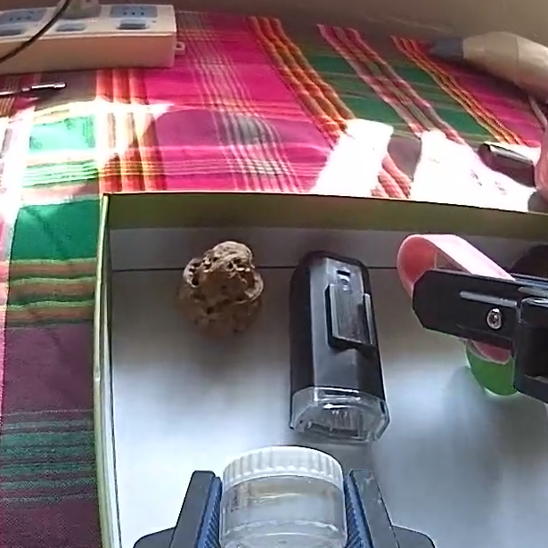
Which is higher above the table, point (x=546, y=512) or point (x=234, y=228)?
Point (x=234, y=228)
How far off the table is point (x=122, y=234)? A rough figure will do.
19 millimeters
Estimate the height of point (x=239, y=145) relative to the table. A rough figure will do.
0 millimeters
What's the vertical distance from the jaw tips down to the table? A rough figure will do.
23 millimeters
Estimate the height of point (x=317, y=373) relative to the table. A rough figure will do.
21 millimeters
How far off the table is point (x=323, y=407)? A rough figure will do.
19 millimeters
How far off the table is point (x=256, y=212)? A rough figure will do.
28 millimeters
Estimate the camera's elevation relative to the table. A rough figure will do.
143 millimeters
